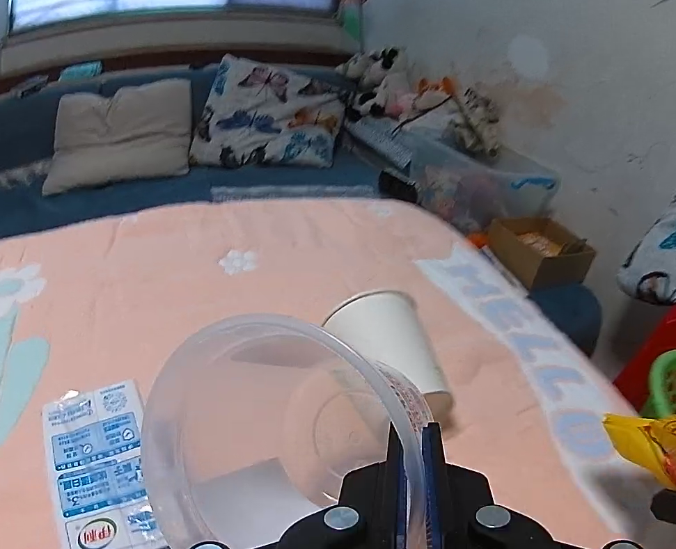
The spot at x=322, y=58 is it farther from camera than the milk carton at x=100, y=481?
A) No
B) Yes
B
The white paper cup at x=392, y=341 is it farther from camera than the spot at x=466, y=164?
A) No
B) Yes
A
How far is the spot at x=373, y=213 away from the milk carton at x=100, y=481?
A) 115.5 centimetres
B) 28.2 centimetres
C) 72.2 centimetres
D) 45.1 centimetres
D
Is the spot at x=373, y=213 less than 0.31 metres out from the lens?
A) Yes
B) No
B
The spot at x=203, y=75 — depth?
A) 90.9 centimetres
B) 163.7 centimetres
B
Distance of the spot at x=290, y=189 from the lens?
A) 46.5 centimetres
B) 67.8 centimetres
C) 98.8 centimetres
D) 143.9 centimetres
D
